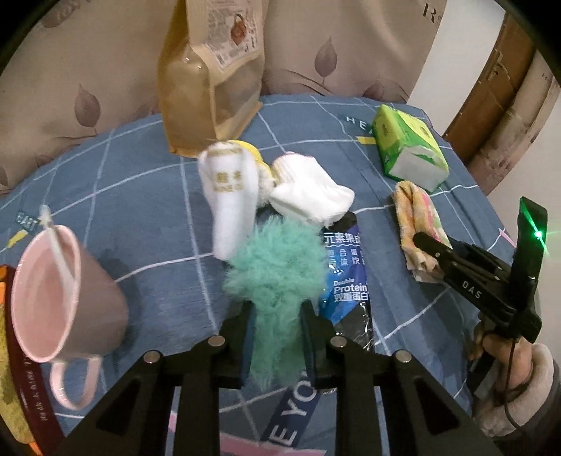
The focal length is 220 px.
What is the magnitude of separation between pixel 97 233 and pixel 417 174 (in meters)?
0.401

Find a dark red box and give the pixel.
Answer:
[13,368]

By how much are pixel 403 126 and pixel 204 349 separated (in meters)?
0.325

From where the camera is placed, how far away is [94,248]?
162 mm

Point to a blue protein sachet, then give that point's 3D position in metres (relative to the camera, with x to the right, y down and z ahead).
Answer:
(347, 277), at (0.058, 0.030, 0.170)

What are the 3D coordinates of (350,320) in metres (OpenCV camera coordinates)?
(0.057, 0.061, 0.153)

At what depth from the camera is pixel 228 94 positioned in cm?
18.6

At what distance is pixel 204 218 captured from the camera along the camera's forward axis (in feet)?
0.642

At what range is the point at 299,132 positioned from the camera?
11.00 inches

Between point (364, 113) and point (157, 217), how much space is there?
0.404 m

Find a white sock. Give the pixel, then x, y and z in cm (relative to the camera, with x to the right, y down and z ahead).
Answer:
(309, 196), at (2.7, -3.8, 17.5)

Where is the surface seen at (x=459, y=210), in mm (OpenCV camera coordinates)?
(305, -52, 261)

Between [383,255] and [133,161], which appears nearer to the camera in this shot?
[383,255]

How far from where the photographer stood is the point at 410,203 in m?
0.206

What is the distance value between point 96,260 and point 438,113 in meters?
0.920

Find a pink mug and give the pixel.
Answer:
[60,293]

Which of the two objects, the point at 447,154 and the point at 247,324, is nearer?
the point at 247,324

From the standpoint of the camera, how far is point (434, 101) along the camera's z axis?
422mm

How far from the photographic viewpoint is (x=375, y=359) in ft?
0.213

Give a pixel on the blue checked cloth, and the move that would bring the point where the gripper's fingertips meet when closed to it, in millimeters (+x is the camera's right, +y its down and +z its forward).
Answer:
(140, 210), offset (-142, -67, 60)

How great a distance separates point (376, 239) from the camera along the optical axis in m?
0.209

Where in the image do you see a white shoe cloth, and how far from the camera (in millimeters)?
(230, 196), 131 millimeters

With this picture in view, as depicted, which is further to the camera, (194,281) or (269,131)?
(269,131)
